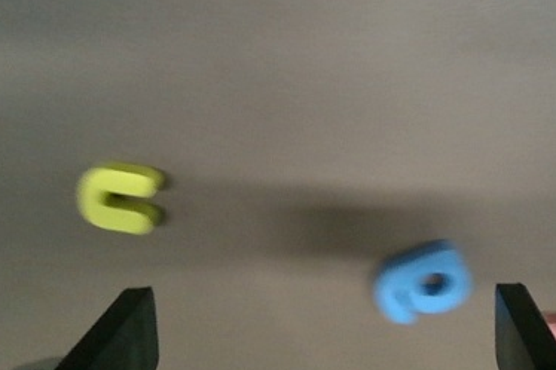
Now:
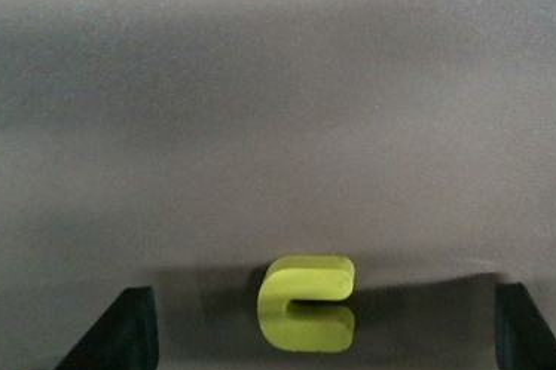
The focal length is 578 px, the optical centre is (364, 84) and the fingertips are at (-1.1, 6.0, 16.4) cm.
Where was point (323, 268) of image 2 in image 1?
[133, 173]
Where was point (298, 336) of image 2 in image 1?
[110, 218]
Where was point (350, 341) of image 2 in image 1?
[150, 227]
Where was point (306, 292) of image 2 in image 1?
[117, 188]
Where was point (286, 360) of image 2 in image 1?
[102, 234]
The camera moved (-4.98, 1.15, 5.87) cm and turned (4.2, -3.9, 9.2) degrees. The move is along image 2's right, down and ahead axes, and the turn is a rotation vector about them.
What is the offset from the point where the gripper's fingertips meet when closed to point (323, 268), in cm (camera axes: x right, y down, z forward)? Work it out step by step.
Same point in image 1: (133, 173)
Lens distortion: small
Corrected for the turn = (133, 173) rotated by (-4.2, 3.9, -9.2) degrees = (194, 247)
Parallax in x = 194 - 323 = -129 px
Pixels from centre = 194 - 364 = -170 px
Depth = (focal length * move right - pixels from centre * move ahead) / parallax = (578 * (-4.98) - (-170) * 5.87) / (-129) = (-2878.44 - (-997.9)) / (-129) = -1880.54 / (-129) = 14.6 cm
Right of the camera = (x - centre x) * depth / focal length = (323 - 364) * 14.6 / 578 = -1.0 cm
Down from the camera = (y - centre y) * depth / focal length = (268 - 84) * 14.6 / 578 = 4.6 cm
Offset = (right, down, depth) - fingertips = (-1.0, 4.6, 14.6) - (-1.1, 6.0, 16.4) = (0.1, -1.4, -1.8) cm
Between the fingers? maybe
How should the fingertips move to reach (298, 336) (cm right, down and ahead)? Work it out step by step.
Same point in image 1: (110, 218)
Lens distortion: small
Corrected for the turn = (110, 218) rotated by (-4.2, 3.9, -9.2) degrees = (178, 295)
Parallax in x = 178 - 298 = -120 px
Pixels from centre = 178 - 364 = -186 px
Depth = (focal length * move right - pixels from centre * move ahead) / parallax = (578 * (-4.98) - (-186) * 5.87) / (-120) = (-2878.44 - (-1091.82)) / (-120) = -1786.62 / (-120) = 14.9 cm
Right of the camera = (x - centre x) * depth / focal length = (298 - 364) * 14.9 / 578 = -1.7 cm
Down from the camera = (y - centre y) * depth / focal length = (336 - 84) * 14.9 / 578 = 6.5 cm
Offset = (right, down, depth) - fingertips = (-1.7, 6.5, 14.9) - (-1.1, 6.0, 16.4) = (-0.6, 0.5, -1.5) cm
Between the fingers? yes
